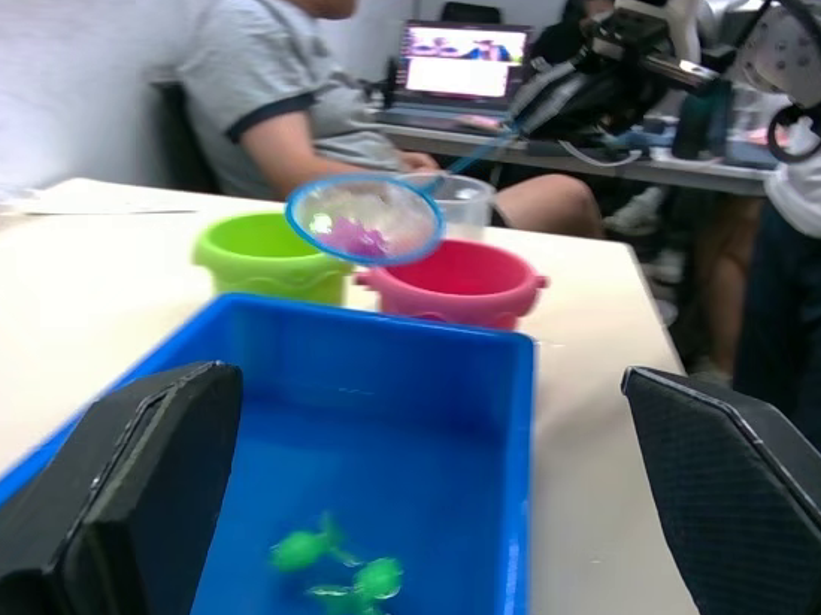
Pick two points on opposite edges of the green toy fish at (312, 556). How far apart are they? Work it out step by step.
Physical size ≈ 3.0 cm
Endpoints: (288, 571), (342, 539)
Size in the image = sqrt((342 - 288)^2 + (571 - 539)^2) = 63 px
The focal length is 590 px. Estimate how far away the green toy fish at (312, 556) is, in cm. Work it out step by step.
Depth = focal length * physical size / size in the image = 590 * 3.0 / 63 = 28.1 cm
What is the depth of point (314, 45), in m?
1.030
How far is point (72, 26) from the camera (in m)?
0.850
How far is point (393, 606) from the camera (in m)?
0.250
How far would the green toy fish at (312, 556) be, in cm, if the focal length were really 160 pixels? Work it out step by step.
Depth = focal length * physical size / size in the image = 160 * 3.0 / 63 = 7.6 cm
